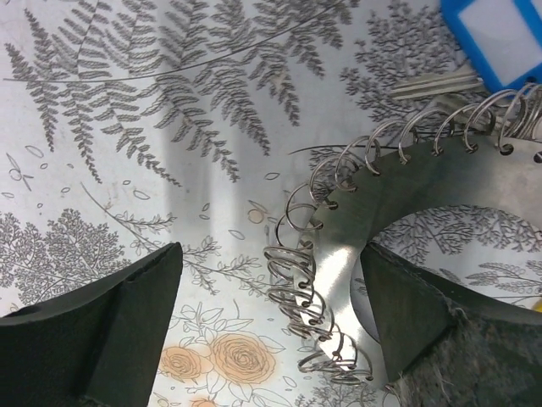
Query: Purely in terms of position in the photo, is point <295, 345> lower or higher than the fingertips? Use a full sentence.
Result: Point <295, 345> is lower in the photo.
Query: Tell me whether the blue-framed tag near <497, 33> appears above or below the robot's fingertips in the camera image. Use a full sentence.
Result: In the camera image, the blue-framed tag near <497, 33> is above the robot's fingertips.
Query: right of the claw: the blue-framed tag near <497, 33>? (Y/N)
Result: Y
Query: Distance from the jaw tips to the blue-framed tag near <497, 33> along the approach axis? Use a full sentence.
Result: The fingertips would draw even with the blue-framed tag near <497, 33> after a forward move of 3 centimetres.
